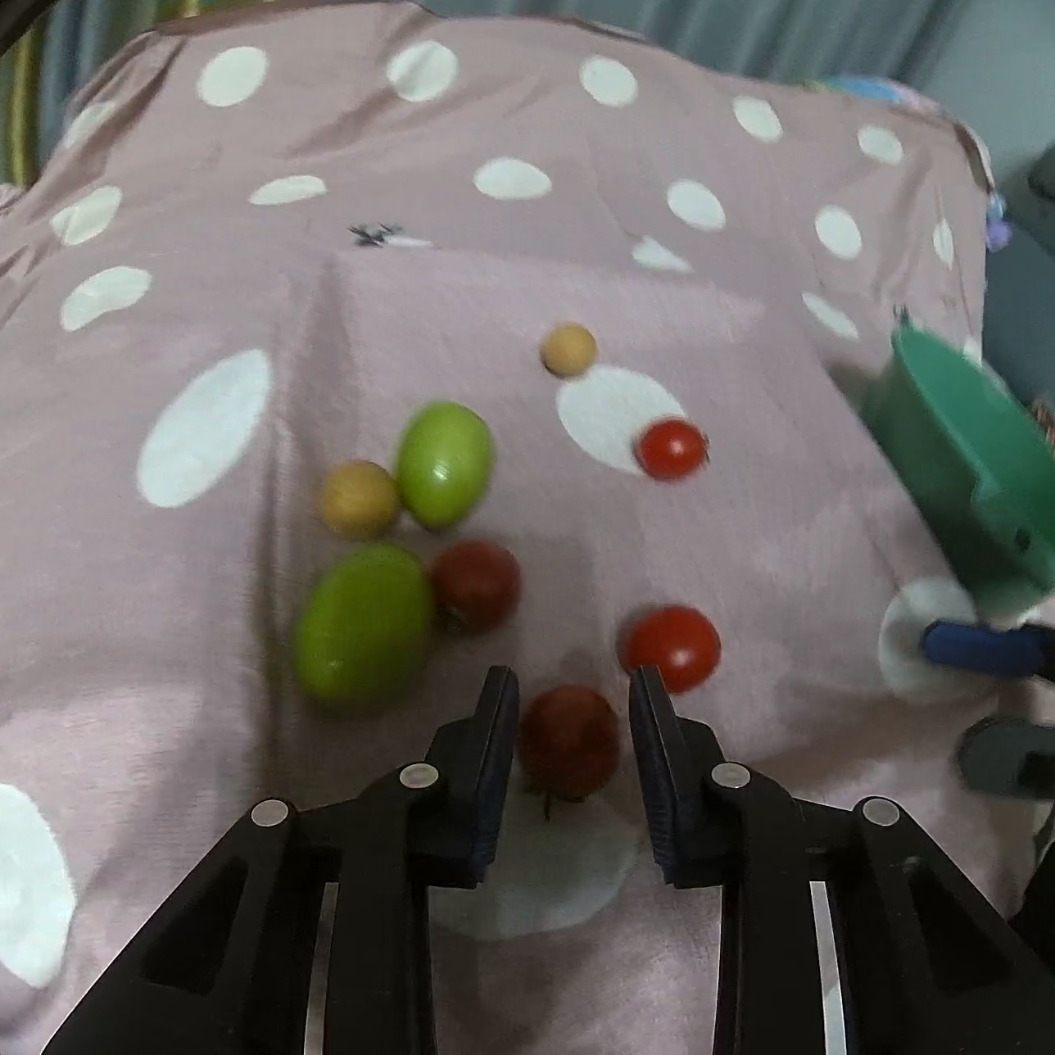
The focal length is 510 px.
Do you think the small red tomato at column 667, row 450 or the tan ball at column 359, row 499 is closer to the camera?
(a) the tan ball
(b) the small red tomato
a
distance camera the bright red tomato at column 672, row 648
(a) 15 centimeters
(b) 6 centimeters
(c) 9 centimeters
a
Do you know how wide the small red tomato at column 667, row 450 is? Measure in centimeters. Round it.
3 centimeters
Tell which is farther away: the green bowl at column 980, row 475 or the spotted pink cloth at column 169, row 645.
(a) the spotted pink cloth
(b) the green bowl
b
Estimate how far from the lens the dark red tomato at column 474, row 586 is.
(a) 14 centimeters
(b) 25 centimeters
a
